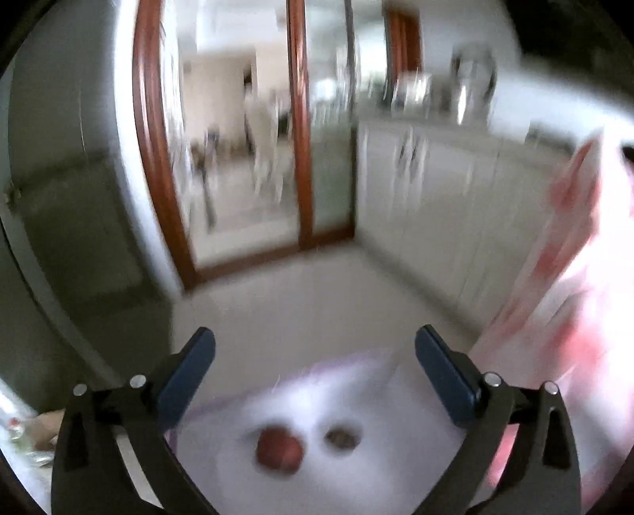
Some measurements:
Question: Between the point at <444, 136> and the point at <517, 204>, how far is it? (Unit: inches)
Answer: 13.5 in

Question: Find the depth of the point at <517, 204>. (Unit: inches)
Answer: 20.9 in

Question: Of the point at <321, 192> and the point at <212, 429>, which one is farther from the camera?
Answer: The point at <321, 192>

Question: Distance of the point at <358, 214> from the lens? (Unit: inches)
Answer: 54.1 in

